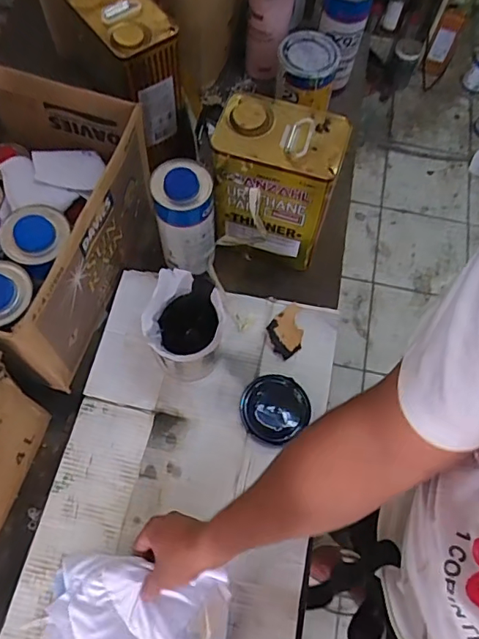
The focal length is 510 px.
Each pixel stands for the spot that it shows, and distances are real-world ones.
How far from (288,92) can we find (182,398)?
56.5 centimetres

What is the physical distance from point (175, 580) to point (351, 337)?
1.094 metres

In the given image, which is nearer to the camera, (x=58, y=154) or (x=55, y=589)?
(x=55, y=589)

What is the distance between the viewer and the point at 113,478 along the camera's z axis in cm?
69.6

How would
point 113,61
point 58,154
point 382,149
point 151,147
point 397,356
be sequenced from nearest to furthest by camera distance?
point 113,61 < point 58,154 < point 151,147 < point 397,356 < point 382,149

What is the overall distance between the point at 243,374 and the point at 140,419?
0.535 ft

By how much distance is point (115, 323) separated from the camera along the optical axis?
2.568 feet

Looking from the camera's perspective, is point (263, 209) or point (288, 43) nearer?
point (263, 209)

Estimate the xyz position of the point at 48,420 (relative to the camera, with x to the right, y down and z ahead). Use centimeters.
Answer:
(-26.8, 14.2, 71.2)

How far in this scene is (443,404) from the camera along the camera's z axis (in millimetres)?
322

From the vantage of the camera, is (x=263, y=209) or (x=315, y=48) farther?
(x=315, y=48)

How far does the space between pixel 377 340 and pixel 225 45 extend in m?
0.968

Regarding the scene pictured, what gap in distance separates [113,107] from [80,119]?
68 millimetres

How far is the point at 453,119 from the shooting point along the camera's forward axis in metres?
1.979

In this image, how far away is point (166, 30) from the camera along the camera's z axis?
697mm

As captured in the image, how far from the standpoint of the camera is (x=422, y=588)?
410 millimetres

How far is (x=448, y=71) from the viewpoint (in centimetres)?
214.1

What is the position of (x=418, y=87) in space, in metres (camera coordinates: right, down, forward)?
(0.731, -0.946, 2.071)

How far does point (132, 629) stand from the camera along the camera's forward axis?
603 mm

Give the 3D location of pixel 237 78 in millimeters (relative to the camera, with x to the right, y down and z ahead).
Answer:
(-4, -479, 1009)

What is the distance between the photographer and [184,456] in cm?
71.2

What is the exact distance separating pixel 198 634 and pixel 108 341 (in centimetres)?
41.0

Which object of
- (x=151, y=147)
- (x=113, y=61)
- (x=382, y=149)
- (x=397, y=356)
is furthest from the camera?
(x=382, y=149)
